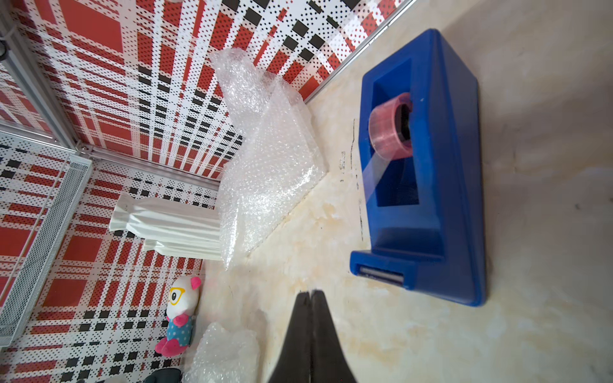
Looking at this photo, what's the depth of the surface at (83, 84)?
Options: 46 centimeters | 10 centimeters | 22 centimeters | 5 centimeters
46 centimeters

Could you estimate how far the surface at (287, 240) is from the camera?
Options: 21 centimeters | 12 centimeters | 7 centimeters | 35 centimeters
35 centimeters

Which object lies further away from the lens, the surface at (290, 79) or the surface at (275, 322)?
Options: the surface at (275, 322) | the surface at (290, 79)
the surface at (290, 79)

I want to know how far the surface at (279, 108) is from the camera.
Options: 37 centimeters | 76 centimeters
37 centimeters

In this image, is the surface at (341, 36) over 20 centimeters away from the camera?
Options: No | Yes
Yes

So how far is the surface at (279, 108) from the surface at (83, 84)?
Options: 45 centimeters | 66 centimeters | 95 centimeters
45 centimeters

